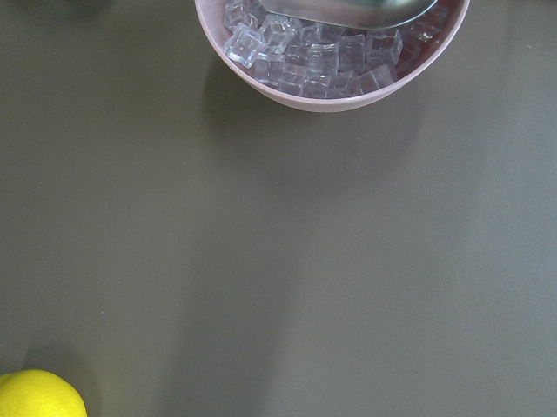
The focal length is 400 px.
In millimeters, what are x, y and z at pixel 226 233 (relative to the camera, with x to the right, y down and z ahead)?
(-48, 24, 367)

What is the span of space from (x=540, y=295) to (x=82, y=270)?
1.332ft

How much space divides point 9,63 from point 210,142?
22.8 centimetres

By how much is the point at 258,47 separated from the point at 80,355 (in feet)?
1.034

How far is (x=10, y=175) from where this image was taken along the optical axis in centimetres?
39.3

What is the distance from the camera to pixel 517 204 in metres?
0.348

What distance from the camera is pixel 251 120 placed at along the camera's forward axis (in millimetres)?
378

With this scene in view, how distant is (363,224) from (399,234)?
33 mm

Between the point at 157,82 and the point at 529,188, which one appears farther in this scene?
the point at 157,82

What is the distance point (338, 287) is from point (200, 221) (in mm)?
138

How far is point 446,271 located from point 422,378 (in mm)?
92

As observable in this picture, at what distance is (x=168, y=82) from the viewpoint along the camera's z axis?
0.389m

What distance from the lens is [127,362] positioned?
362 millimetres

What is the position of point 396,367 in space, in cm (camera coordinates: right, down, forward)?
(9.9, 13.7, 34.1)

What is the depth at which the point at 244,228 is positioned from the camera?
1.203 ft

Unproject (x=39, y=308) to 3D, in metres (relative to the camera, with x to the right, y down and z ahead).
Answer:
(-0.224, 0.095, 0.375)

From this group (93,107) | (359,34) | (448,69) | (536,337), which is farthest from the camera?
(93,107)

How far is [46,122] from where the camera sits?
39.6 centimetres

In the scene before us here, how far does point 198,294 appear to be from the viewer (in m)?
0.363

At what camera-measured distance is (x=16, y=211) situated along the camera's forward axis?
388 millimetres

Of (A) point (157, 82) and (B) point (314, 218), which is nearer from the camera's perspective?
(B) point (314, 218)

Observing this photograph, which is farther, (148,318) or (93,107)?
(93,107)

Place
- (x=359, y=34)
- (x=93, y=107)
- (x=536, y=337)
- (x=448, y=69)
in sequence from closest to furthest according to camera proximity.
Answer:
(x=359, y=34), (x=536, y=337), (x=448, y=69), (x=93, y=107)
